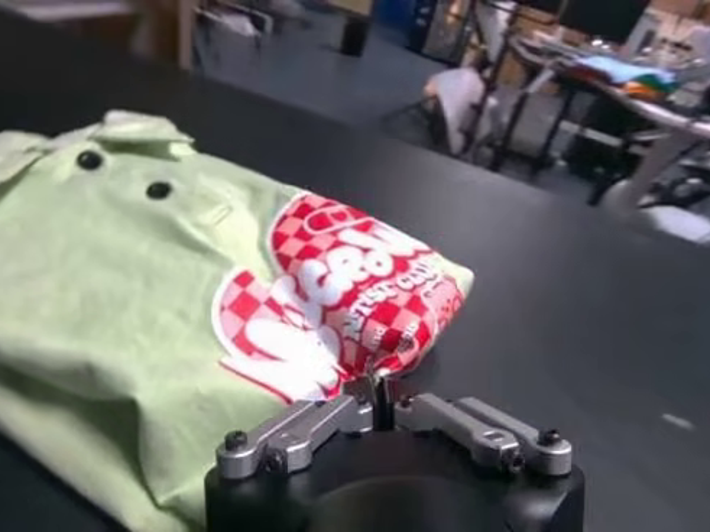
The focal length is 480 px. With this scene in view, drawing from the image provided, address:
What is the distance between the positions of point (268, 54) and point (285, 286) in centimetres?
418.3

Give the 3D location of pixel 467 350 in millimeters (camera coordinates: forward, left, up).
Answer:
(275, -65, -49)

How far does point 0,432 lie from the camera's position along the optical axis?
0.174 m

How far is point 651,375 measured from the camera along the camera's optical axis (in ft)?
0.982

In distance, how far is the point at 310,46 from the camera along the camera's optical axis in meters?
4.627

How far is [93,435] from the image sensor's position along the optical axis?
0.176 metres

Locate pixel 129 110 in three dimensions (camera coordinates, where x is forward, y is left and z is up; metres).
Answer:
(0.426, 0.202, 0.139)

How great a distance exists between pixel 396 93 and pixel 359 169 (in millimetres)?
3873

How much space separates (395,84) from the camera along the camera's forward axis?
4274 mm

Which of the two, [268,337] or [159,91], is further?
[159,91]

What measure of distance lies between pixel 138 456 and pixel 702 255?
1.769 feet

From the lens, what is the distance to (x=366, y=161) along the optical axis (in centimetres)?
46.3

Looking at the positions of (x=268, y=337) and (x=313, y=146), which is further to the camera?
(x=313, y=146)

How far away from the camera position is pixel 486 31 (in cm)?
326.8

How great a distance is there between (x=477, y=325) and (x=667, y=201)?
1.775 m

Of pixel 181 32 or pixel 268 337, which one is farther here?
pixel 181 32

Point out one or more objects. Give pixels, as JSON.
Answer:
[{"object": "shirt", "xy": [107, 276]}]

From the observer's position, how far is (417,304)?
230 mm
